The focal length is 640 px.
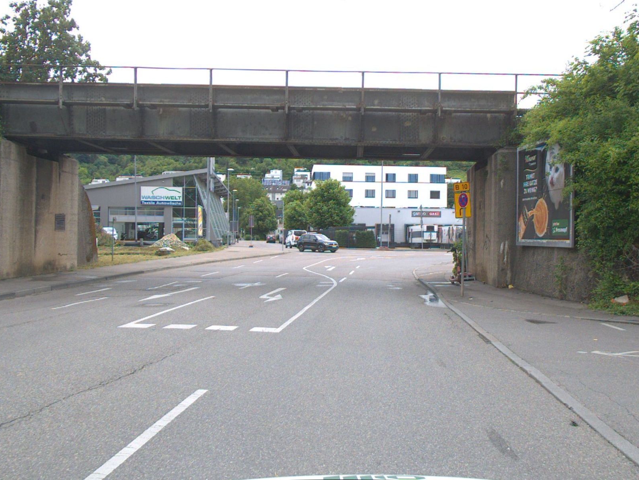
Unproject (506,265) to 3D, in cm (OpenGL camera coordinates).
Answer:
(593, -75, -2030)

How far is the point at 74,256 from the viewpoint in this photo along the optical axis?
2667cm

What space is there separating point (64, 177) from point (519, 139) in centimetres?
1721

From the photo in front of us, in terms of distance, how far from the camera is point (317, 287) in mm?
21283

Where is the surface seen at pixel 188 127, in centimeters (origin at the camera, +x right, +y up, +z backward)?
(-437, 356, -2167)

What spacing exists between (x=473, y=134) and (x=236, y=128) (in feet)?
25.7

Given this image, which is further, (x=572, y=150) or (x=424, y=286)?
(x=424, y=286)

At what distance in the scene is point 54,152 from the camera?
84.6ft

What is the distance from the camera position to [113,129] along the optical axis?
21810 millimetres

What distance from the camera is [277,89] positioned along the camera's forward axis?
2070cm

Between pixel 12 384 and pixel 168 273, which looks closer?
pixel 12 384

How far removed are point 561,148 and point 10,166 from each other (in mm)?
17234

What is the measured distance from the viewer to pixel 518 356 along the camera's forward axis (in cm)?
876

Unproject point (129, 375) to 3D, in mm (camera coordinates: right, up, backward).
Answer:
(-2168, -1471, -7456)

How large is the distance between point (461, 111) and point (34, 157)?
16.2 m

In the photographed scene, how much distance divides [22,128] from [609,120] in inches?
718

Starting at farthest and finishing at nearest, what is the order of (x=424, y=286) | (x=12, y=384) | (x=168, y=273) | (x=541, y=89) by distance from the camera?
(x=168, y=273) > (x=424, y=286) > (x=541, y=89) > (x=12, y=384)

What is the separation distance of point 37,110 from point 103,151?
10.7ft

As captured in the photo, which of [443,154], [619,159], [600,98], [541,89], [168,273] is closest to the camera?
[619,159]

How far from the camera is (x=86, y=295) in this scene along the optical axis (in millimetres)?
19272

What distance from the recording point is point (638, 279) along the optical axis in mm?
14150

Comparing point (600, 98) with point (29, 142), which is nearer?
point (600, 98)

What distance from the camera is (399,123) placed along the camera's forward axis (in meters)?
21.2
